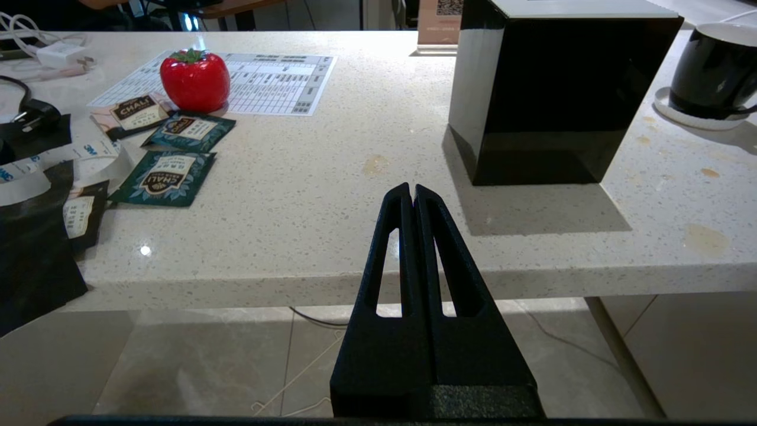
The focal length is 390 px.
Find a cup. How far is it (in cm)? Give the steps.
Pixel: (712, 77)
Edge pixels: (713, 23), (713, 117)
Span in pixels = 117 - 23 = 94 px
Actual span ~ 11.1 cm
Depth = focal length * actual span / span in pixels = 390 * 11.1 / 94 = 46.1 cm
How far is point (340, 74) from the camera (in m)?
0.61
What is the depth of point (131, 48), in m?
0.70
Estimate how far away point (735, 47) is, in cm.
42.1
